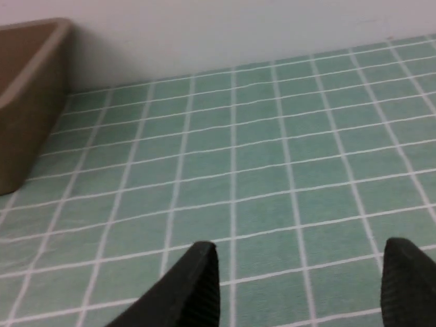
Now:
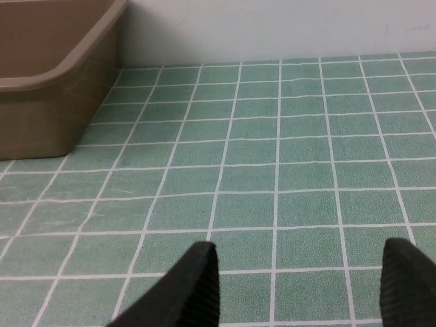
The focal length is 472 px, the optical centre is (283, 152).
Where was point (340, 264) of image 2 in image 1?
[299, 265]
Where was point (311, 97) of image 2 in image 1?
[264, 101]
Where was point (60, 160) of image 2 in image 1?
[9, 197]
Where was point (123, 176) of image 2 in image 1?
[74, 205]
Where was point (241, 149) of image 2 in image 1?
[195, 162]
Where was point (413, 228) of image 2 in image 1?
[368, 219]
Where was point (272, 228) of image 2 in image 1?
[230, 239]
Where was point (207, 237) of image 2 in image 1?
[164, 256]
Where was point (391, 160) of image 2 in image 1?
[345, 155]
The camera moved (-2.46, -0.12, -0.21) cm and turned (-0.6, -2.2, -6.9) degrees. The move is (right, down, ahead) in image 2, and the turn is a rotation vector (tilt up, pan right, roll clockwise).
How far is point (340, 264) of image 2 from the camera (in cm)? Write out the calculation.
Same point in image 1: (299, 265)
Lens distortion: small
With the camera's turn undone = (299, 265) rotated by (0.6, 2.2, 6.9) degrees = (304, 262)
Parallax in x = 304 − 340 = -36 px
Pixels from centre = 304 − 283 = 21 px
Depth = (focal length × move right − pixels from centre × move ahead) / parallax = (472 × (-2.46) − 21 × (-0.21)) / (-36) = (-1161.12 − (-4.41)) / (-36) = -1156.71 / (-36) = 32.1 cm
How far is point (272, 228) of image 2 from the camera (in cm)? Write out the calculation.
Same point in image 1: (230, 239)
Lens distortion: small
With the camera's turn undone = (230, 239) rotated by (0.6, 2.2, 6.9) degrees = (239, 228)
Parallax in x = 239 − 272 = -33 px
Pixels from centre = 239 − 283 = -44 px
Depth = (focal length × move right − pixels from centre × move ahead) / parallax = (472 × (-2.46) − (-44) × (-0.21)) / (-33) = (-1161.12 − 9.24) / (-33) = -1170.36 / (-33) = 35.5 cm
